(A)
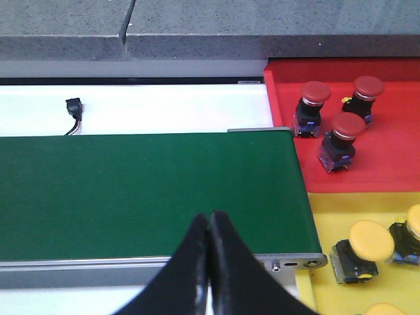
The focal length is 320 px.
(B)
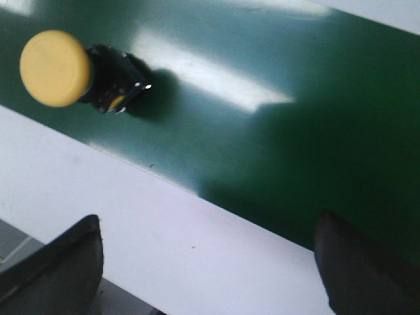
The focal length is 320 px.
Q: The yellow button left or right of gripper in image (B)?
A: left
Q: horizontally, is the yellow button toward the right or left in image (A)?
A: right
